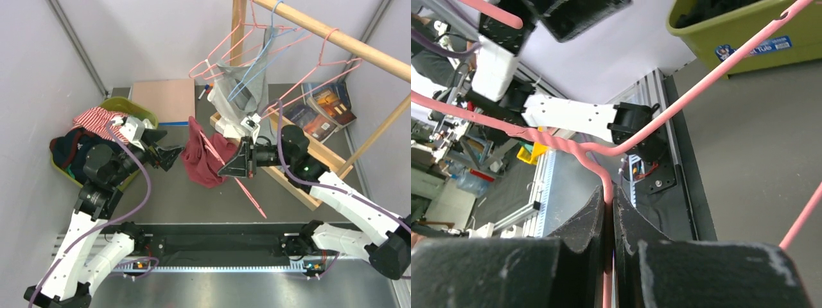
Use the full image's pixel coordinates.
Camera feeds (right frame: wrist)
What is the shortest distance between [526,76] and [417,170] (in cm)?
520.4

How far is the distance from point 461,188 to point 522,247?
4.250 m

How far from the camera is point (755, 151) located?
1.400 ft

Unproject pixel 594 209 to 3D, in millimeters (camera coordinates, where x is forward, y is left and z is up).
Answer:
(104, 9, -22)

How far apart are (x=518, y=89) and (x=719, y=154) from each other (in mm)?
424

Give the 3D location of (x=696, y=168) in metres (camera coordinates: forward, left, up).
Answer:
(0.503, -0.159, -0.025)

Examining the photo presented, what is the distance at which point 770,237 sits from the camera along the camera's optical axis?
0.355 metres

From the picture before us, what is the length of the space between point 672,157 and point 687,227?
0.159 metres

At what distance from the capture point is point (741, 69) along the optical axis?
19.33 inches

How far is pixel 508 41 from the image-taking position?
1.074 feet

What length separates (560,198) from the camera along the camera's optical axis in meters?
0.779

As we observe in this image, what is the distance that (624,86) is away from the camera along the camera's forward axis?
807mm

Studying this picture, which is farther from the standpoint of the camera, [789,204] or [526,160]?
[526,160]

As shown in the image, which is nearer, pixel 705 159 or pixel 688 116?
pixel 705 159

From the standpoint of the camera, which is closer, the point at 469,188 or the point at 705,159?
the point at 705,159

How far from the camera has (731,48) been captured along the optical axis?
1.459 feet

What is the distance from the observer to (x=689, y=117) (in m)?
0.572

